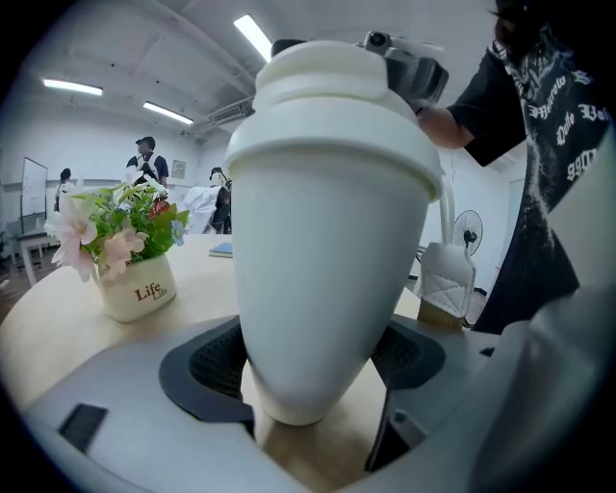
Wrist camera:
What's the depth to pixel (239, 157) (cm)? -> About 6.2 centimetres
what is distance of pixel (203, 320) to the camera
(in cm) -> About 17.1 centimetres
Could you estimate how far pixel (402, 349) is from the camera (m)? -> About 0.082 metres
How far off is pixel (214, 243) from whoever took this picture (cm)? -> About 54.9 centimetres
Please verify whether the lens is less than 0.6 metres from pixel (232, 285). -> Yes
